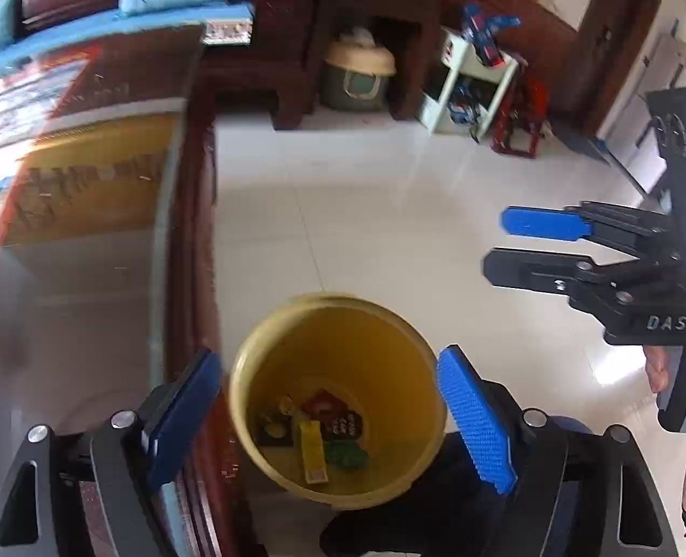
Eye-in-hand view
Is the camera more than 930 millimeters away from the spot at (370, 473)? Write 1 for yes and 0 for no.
0
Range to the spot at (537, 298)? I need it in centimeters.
The spot at (537, 298) sits about 101 centimeters away.
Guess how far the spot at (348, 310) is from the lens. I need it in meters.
0.48 meters, roughly.
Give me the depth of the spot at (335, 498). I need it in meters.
About 0.31 meters from the camera.
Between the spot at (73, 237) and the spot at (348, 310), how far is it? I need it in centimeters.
38 centimeters
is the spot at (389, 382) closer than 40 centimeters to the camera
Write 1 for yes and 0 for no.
0
